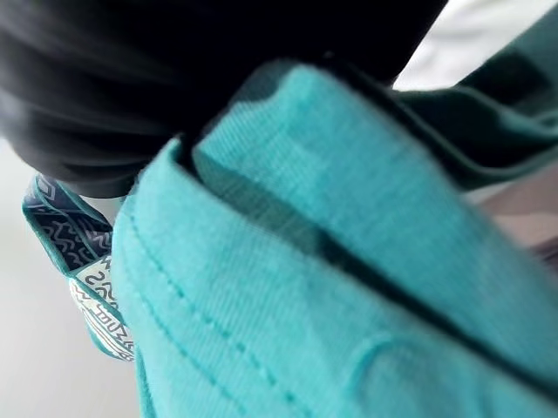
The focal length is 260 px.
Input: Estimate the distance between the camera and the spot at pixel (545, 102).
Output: 6.4cm
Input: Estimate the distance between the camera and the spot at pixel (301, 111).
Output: 4.8cm
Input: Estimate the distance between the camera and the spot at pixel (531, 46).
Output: 6.6cm
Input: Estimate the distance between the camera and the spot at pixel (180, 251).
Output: 5.9cm
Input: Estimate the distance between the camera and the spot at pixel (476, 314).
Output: 4.5cm
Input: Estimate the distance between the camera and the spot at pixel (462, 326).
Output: 4.6cm
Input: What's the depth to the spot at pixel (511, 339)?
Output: 4.3cm
